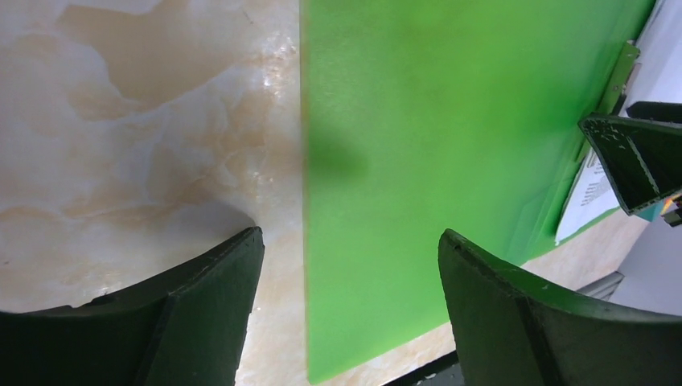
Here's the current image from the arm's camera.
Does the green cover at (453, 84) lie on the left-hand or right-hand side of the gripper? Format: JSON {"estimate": "right"}
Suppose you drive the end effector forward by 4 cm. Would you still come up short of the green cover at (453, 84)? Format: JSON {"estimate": true}
